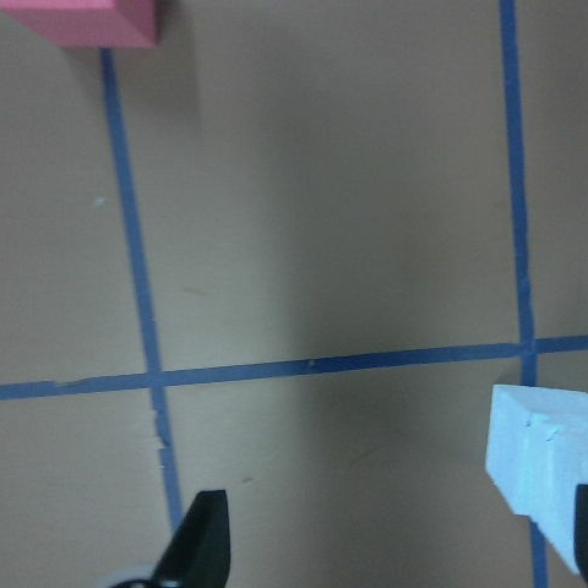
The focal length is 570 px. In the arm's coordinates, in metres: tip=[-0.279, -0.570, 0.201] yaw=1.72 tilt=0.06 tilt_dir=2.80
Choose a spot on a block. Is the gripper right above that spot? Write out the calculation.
Block: at (71, 23)
Where the gripper would land: (367, 365)
Error right in the image ≈ -0.155 m
Error up in the image ≈ 0.195 m
Image right, in the arm's axes = (cos(yaw), sin(yaw)) = (cos(1.72), sin(1.72)) = (-0.149, 0.989)
Image up, in the arm's axes = (-sin(yaw), cos(yaw)) = (-0.989, -0.149)
Move = error right * image right + error up * image up = -0.155 * (-0.149, 0.989) + 0.195 * (-0.989, -0.149) = (-0.170, -0.182) m
Target = tip + move = (-0.279, -0.570) + (-0.170, -0.182) = (-0.449, -0.752) m
Distance to move = sqrt((-0.170)^2 + (-0.182)^2) = 0.249 m
Lined up (within 0.02 m)? 0.249 >= 0.02, so no
